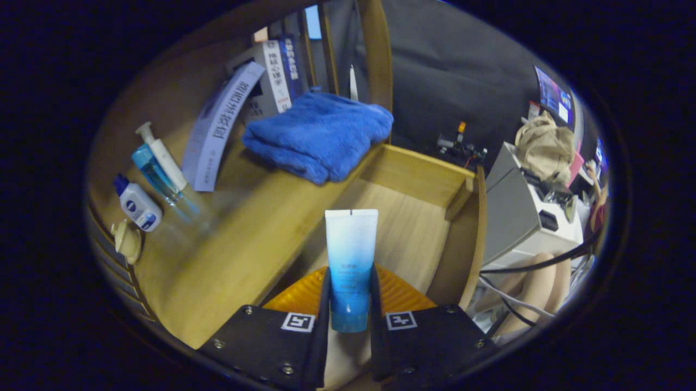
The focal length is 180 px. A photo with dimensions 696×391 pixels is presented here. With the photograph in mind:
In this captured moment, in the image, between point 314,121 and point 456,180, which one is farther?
point 456,180

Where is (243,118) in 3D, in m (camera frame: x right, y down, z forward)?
(-0.248, -0.217, 0.302)

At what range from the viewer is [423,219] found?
0.954ft

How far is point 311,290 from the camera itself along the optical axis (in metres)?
0.100

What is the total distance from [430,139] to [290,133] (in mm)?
1007

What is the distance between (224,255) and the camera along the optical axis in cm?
14.2

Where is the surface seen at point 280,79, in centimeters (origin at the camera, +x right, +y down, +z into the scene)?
(-12.6, -24.4, 21.5)

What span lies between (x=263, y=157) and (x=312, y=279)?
19.9cm

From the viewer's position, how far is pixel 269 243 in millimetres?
156

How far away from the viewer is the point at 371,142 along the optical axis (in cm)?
22.3

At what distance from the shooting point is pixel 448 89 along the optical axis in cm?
62.5

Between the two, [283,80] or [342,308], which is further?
[283,80]

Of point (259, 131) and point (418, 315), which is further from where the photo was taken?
point (259, 131)

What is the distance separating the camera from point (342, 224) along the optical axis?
12.4cm

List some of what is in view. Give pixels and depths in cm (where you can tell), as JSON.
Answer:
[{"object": "folded blue towel", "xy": [321, 136], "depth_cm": 18.4}, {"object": "white-to-blue cosmetic tube", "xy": [350, 266], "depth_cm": 12.5}, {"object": "open wooden drawer", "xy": [418, 217], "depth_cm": 29.4}, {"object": "blue cap", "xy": [120, 184]}, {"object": "countertop", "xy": [244, 239], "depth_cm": 15.8}, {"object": "leaning white box", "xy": [214, 130], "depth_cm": 17.4}]

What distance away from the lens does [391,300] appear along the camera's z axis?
8.6cm

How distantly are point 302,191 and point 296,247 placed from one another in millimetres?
79

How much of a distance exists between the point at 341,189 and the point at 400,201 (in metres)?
0.154
